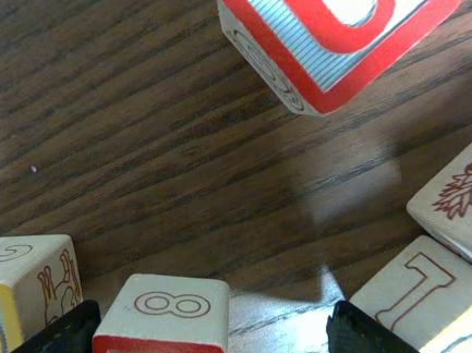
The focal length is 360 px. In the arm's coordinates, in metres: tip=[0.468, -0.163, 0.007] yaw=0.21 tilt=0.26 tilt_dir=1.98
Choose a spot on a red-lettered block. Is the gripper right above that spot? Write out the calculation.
Red-lettered block: at (157, 331)
Where the gripper would land: (208, 321)
Error right in the image ≈ -0.010 m
Error up in the image ≈ 0.007 m (measured parallel to the ground, though from here the point appears below the landing spot)
Image right, in the arm's axes = (cos(yaw), sin(yaw)) = (cos(0.21), sin(0.21)) = (0.978, 0.208)
Image up, in the arm's axes = (-sin(yaw), cos(yaw)) = (-0.208, 0.978)
Move = error right × image right + error up × image up = -0.010 × (0.978, 0.208) + 0.007 × (-0.208, 0.978) = (-0.011, 0.005) m
New position = tip + move = (0.468, -0.163) + (-0.011, 0.005) = (0.457, -0.158) m
Distance to move = √((-0.011)² + 0.005²) = 0.012 m
Lined up (within 0.02 m)? 0.012 < 0.02, so yes
